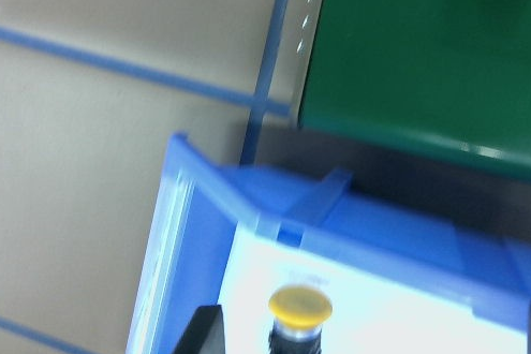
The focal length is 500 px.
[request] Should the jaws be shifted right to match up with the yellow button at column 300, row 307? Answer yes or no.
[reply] No.
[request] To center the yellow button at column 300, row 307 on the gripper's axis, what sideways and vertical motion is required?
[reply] 0.033 m left, 0.067 m down.
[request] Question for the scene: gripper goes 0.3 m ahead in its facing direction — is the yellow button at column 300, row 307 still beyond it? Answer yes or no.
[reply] No.
